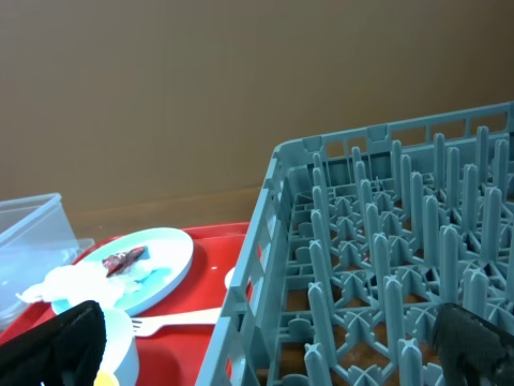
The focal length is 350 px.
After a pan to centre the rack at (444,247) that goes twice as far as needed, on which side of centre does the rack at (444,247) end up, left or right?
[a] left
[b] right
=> a
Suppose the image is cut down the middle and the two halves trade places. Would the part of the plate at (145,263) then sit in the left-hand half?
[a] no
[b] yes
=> a
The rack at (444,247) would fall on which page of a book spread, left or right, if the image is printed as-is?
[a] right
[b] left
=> a
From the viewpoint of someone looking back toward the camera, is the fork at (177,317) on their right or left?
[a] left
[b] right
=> b
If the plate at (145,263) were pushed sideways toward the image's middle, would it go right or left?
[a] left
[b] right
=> b
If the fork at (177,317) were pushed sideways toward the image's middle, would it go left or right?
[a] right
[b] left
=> a
